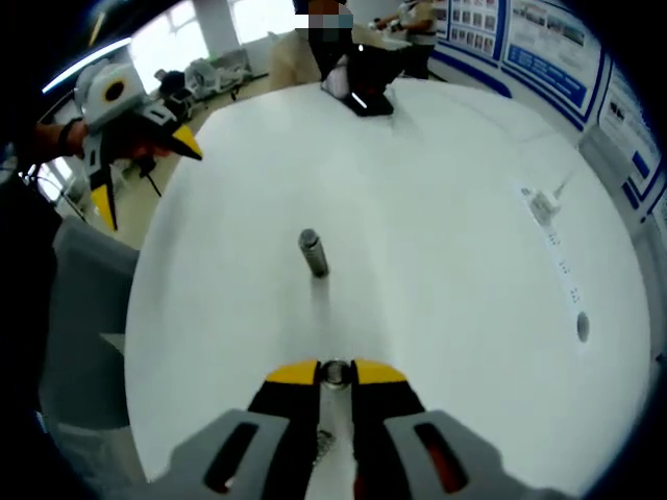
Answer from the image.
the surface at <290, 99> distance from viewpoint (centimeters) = 39.6
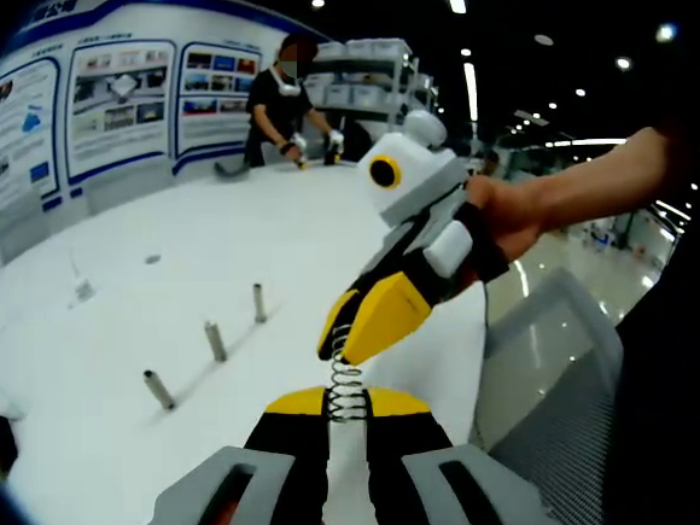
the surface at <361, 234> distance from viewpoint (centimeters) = 61.2
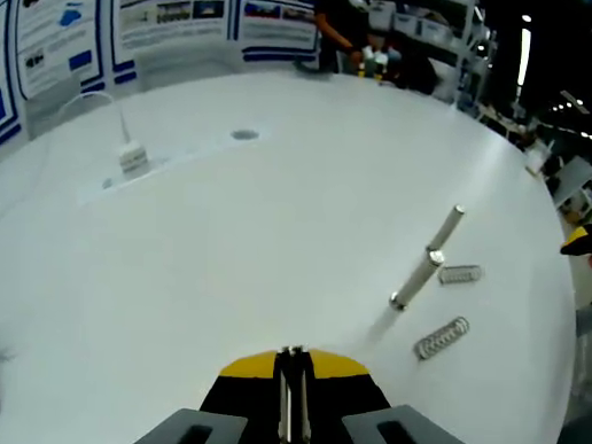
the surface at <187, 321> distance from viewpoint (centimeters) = 13.9
